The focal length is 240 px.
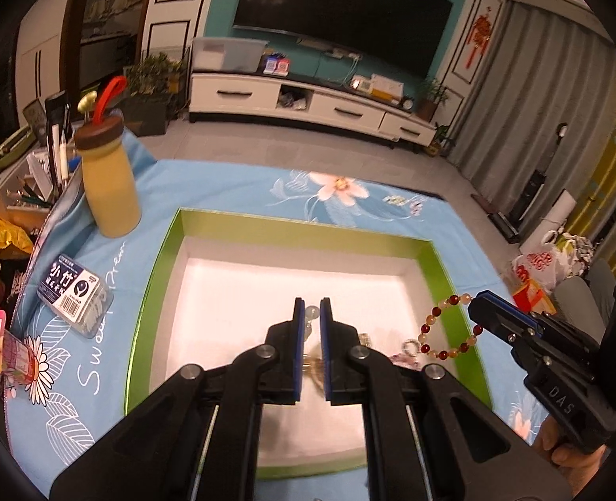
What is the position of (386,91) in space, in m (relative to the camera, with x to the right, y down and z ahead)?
(0.680, -1.372, 1.701)

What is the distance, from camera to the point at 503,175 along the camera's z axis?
1672 millimetres

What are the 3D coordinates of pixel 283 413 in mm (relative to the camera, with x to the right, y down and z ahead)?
(-21, 138, 172)

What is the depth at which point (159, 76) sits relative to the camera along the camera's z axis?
110.4cm

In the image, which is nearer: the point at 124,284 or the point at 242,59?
the point at 124,284

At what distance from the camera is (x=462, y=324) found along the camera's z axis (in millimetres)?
195

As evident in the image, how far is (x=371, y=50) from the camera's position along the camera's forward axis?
1.38 metres

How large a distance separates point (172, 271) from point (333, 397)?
0.18 metres

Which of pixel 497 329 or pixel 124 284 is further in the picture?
pixel 124 284

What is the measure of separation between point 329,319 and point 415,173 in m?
1.95

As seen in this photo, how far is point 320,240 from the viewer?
241 mm

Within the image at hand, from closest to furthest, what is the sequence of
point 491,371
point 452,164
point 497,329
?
point 497,329 → point 491,371 → point 452,164

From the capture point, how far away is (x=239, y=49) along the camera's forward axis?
1088 millimetres

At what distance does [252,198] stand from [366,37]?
6.238 ft

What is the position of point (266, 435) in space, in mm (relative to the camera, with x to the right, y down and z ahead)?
(-34, 152, 155)

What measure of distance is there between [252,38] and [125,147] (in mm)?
1711

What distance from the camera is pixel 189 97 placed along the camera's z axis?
1.32 m

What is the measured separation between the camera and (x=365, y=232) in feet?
0.78

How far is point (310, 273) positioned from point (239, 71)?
1.56 meters

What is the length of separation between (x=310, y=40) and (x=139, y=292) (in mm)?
1966

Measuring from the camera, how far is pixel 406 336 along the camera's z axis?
0.25 meters

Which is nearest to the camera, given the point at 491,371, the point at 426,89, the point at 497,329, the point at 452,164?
the point at 497,329
